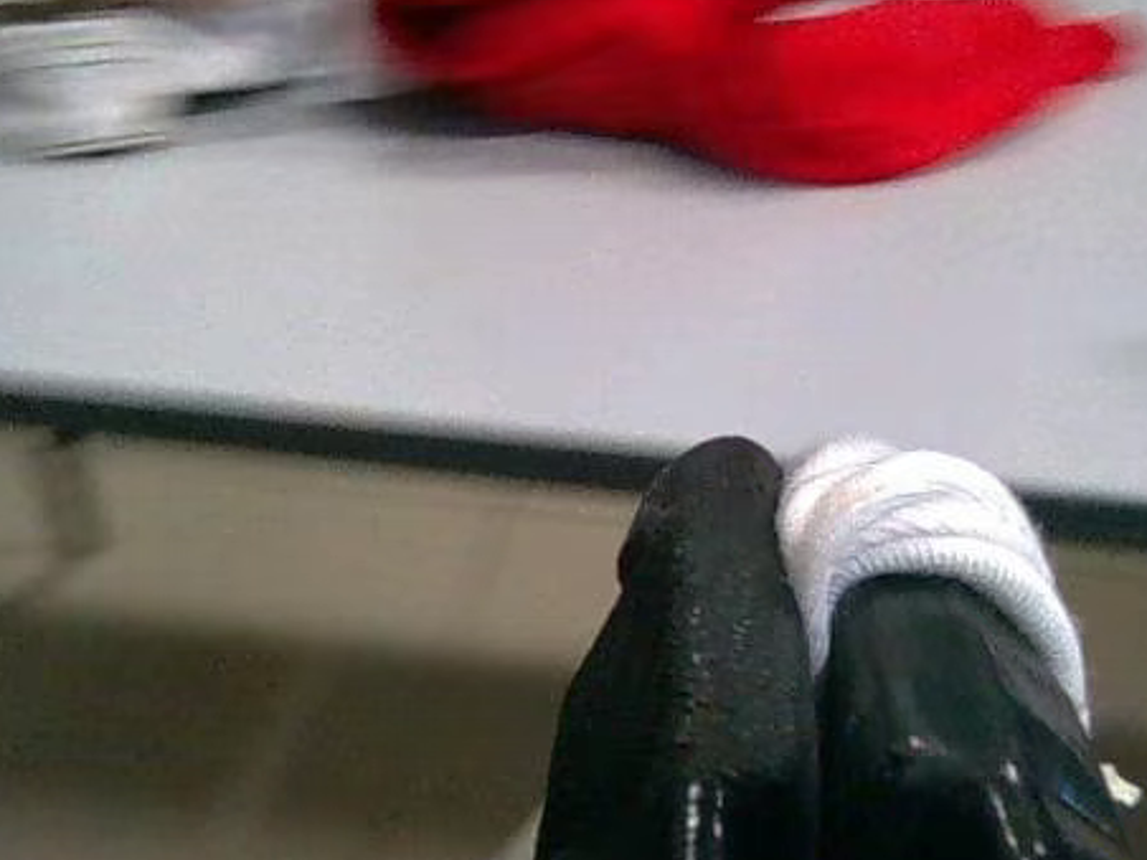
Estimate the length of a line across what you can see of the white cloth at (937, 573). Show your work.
True size ≈ 2.0 cm
Edges: (780, 544), (1059, 597)
Size in the image = √((1059 − 780)² + (597 − 544)²) = 284 px
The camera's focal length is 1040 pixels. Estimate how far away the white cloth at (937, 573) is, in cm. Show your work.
Distance from the camera = focal length × true size / size in the image = 1040 × 2.0 / 284 = 7.3 cm
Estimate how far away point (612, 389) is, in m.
0.29
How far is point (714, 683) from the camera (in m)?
0.06
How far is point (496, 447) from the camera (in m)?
0.27
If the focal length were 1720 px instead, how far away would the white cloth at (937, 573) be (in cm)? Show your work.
Distance from the camera = focal length × true size / size in the image = 1720 × 2.0 / 284 = 12.1 cm
